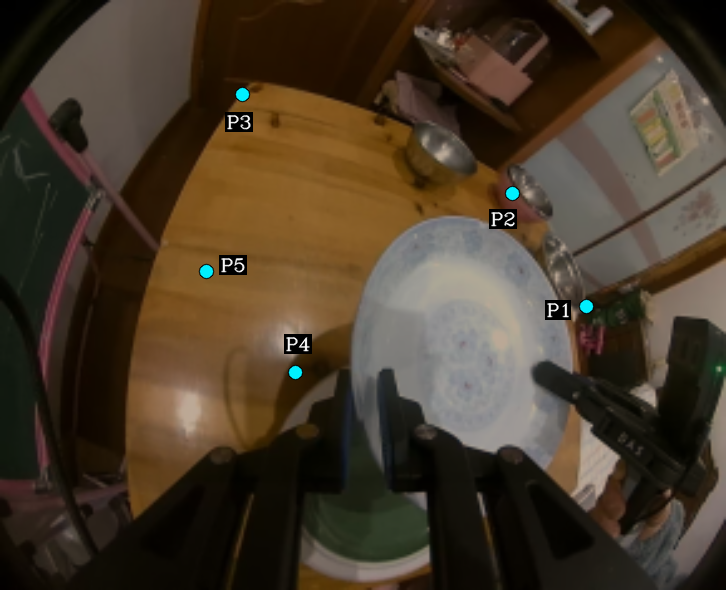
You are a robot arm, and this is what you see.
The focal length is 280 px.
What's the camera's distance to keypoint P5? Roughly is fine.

9 in

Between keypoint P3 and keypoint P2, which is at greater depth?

keypoint P2

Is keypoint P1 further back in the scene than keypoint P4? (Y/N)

Y

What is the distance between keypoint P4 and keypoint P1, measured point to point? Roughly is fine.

106 in

